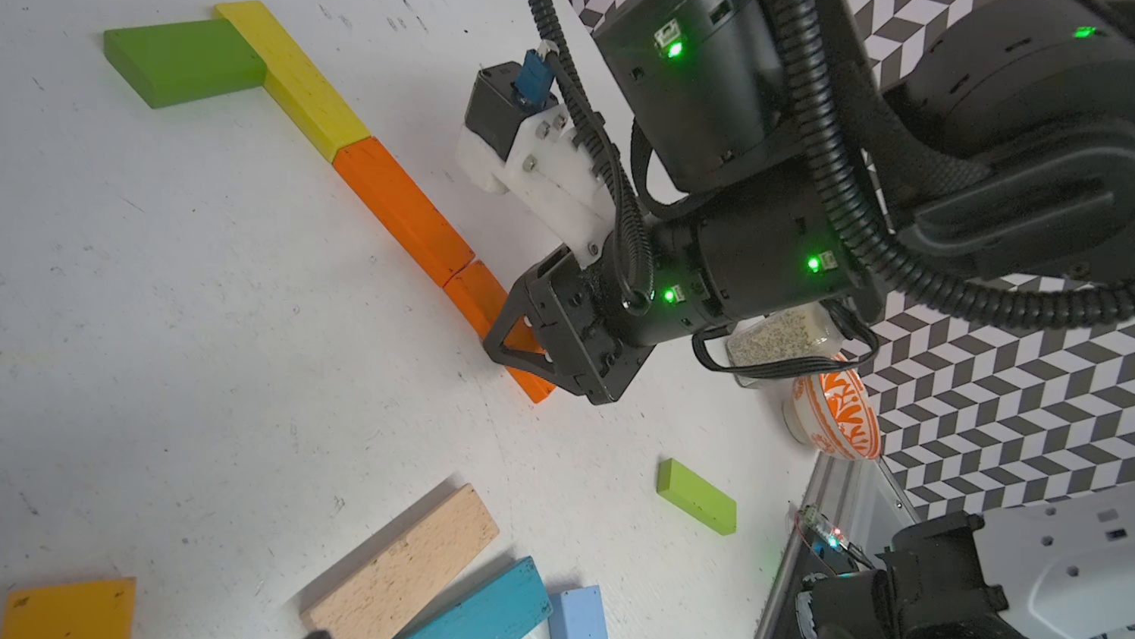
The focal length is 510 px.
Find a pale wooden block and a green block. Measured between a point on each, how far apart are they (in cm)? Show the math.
Pale wooden block: at (400, 580), depth ≈ 22.3 cm
Green block: at (183, 61), depth ≈ 24.7 cm
Gap across the image ≈ 25.2 cm
Depth gap = 24.7 − 22.3 = 2.4 cm
Distance = √(gap across the image² + depth gap²) = √(25.2² + 2.4²) = 25.3 cm
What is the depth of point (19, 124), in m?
0.208
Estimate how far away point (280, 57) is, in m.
0.283
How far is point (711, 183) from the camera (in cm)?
18.2
